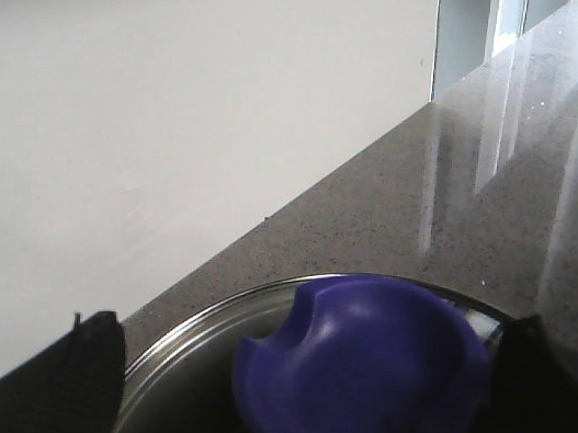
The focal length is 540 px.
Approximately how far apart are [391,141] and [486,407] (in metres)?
0.543

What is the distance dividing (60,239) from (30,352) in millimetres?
79

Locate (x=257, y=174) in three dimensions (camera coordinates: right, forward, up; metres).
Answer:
(-0.029, 0.487, 0.038)

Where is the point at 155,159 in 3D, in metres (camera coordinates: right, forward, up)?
(-0.095, 0.390, 0.041)

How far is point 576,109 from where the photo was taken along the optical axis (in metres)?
0.684

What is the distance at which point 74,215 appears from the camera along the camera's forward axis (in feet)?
1.167

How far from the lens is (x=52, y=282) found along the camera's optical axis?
1.185 ft

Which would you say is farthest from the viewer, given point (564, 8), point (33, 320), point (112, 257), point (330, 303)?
point (564, 8)

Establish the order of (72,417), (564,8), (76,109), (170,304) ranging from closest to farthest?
(72,417) → (76,109) → (170,304) → (564,8)

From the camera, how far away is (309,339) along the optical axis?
140mm

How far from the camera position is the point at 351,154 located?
23.92 inches

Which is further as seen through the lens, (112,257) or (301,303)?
(112,257)

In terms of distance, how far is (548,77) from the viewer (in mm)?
776

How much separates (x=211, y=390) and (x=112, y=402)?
0.106 metres

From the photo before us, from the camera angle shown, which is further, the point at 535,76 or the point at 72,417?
the point at 535,76

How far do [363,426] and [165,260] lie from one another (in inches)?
13.12

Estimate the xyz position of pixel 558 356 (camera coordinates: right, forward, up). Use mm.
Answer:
(47, 93, -24)

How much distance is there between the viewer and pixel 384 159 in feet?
1.979

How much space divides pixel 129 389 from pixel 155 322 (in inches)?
8.76

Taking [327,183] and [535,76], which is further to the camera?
[535,76]

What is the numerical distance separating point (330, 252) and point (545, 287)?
0.174 m

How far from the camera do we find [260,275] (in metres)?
0.452

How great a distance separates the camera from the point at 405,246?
474 mm
